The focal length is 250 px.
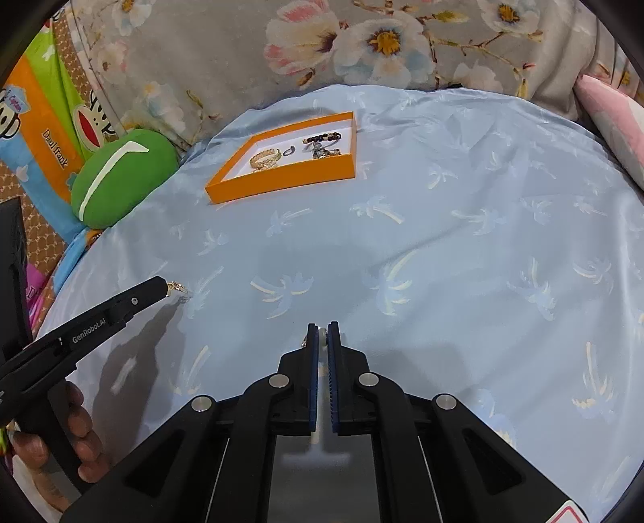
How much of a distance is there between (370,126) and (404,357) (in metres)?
0.40

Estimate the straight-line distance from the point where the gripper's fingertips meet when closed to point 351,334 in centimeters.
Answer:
2.2

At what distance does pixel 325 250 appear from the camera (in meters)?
0.20

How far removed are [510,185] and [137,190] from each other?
74.1 centimetres

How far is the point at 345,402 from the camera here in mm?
72

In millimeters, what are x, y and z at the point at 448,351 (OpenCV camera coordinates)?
(68, 45, 120)

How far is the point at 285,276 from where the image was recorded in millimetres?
192

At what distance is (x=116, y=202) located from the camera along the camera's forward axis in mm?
457

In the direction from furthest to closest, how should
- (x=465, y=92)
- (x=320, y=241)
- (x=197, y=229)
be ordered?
1. (x=465, y=92)
2. (x=197, y=229)
3. (x=320, y=241)

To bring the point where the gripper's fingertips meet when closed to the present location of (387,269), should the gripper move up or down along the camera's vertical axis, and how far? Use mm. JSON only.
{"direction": "up", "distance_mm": 37}

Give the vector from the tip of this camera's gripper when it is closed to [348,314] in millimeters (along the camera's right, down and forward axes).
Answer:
(15, -9, 25)

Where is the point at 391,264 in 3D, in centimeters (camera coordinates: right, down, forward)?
(4.8, -0.4, 17.3)

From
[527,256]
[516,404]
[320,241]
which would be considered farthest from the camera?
[320,241]

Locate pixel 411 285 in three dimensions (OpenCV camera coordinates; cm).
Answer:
(5.8, 1.0, 15.6)

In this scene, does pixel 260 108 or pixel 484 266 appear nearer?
pixel 484 266

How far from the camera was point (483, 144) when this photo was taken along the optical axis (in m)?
0.26

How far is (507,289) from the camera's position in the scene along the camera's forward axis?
0.13 m

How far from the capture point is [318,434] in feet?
0.35

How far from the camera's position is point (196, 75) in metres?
0.41

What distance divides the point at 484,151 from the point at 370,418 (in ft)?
1.10

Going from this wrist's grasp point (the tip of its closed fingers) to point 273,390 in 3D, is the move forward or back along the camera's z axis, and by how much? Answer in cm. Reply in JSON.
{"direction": "back", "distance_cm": 5.6}

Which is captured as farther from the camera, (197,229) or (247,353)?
(197,229)

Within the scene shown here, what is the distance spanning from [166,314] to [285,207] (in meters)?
0.17

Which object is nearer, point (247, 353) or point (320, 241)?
point (247, 353)

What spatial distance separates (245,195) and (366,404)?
30.3 cm

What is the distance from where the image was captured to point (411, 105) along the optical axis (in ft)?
1.19

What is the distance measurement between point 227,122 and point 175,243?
434 millimetres
